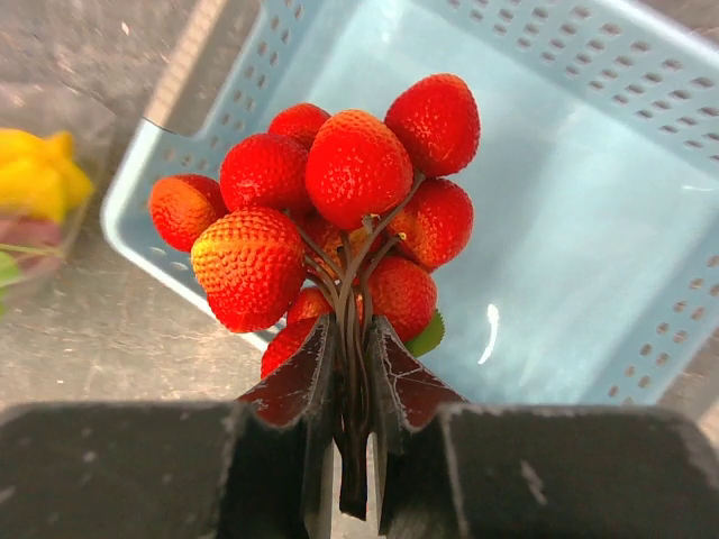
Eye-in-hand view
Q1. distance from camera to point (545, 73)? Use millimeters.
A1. The depth is 249 mm.

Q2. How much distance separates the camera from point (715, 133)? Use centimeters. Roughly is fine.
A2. Depth: 21 cm.

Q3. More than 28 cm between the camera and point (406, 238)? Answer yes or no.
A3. no

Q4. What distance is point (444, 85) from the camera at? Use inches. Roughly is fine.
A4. It's about 6 in away.

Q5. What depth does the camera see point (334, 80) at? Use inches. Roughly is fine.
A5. I'd estimate 11 in.

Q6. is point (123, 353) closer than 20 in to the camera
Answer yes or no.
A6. yes

